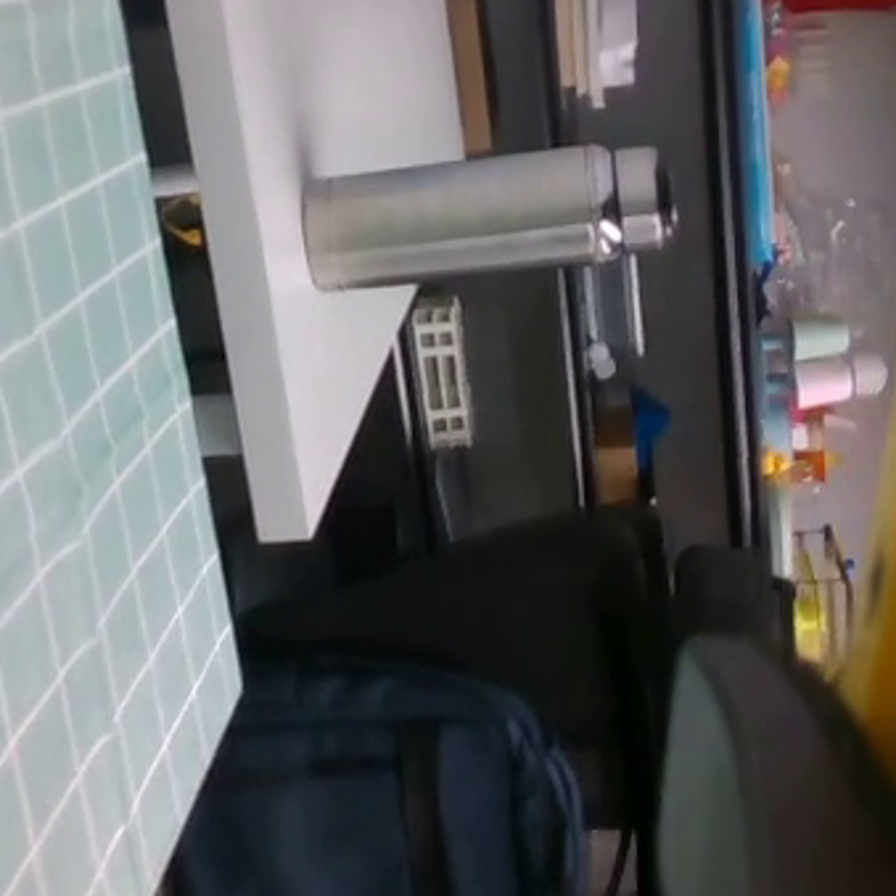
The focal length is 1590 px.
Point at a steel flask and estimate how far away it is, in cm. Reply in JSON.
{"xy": [487, 215], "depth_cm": 103.9}
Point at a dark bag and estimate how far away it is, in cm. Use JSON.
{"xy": [379, 810], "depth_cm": 155.9}
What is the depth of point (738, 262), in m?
2.603
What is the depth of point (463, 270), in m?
1.062
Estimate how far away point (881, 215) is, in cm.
267.1
